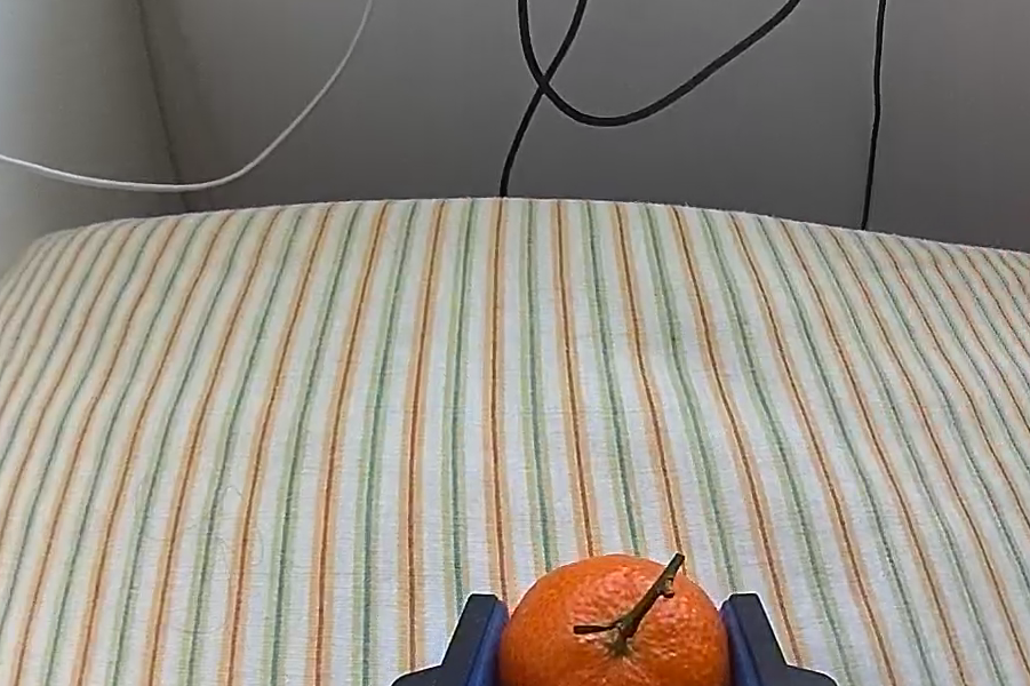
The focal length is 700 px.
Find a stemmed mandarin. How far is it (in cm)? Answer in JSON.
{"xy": [616, 671], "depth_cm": 9.4}
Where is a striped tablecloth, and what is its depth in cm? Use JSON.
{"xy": [398, 416], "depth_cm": 15.6}
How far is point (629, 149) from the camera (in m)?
0.35
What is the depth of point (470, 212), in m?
0.21
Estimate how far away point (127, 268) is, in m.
0.18
